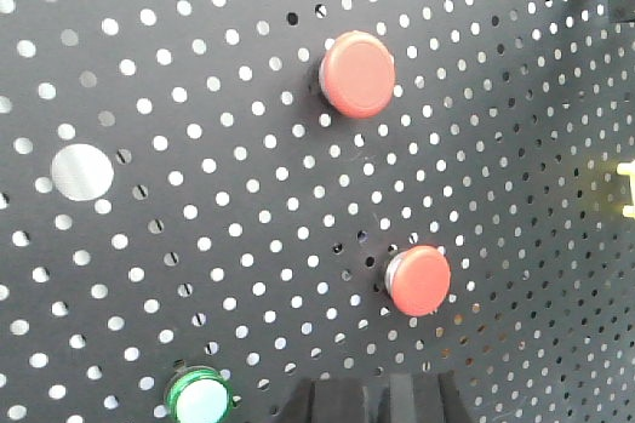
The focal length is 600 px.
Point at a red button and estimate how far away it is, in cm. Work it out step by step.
Location: (356, 67)
Edges: (331, 48), (387, 104)
Apparent size = √((387 − 331)² + (104 − 48)²) = 79 px
True size ≈ 3.7 cm
Depth = focal length × true size / apparent size = 600 × 3.7 / 79 = 28.1 cm
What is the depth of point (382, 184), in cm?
31.9
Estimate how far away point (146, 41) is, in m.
0.244
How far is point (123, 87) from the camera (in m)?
0.243
